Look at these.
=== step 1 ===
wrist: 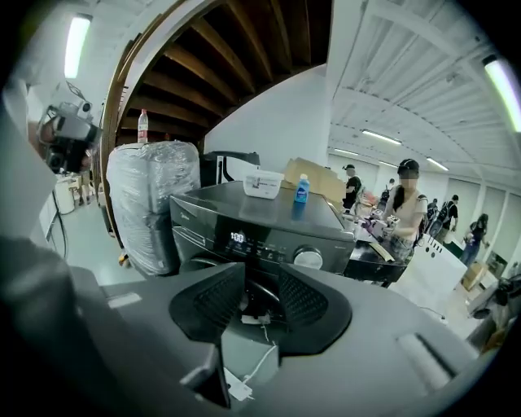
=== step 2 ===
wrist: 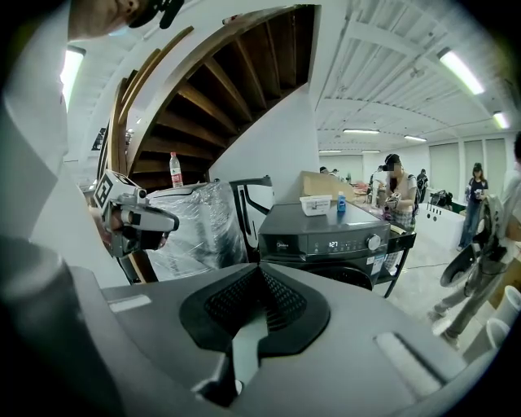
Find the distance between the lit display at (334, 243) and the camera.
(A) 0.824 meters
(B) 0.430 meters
B
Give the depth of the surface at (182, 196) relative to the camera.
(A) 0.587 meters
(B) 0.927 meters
A
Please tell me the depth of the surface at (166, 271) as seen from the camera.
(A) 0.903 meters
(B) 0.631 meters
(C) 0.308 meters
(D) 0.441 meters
B
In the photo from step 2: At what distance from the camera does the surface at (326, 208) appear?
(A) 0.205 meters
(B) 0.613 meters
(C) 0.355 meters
B
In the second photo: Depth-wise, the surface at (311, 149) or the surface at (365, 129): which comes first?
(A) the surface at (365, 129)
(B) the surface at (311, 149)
B
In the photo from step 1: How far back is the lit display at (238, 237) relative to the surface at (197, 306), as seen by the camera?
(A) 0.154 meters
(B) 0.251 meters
B
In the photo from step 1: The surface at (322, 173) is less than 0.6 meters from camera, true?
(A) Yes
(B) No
B
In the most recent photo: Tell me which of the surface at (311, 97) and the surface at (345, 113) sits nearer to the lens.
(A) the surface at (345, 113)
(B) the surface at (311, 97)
B
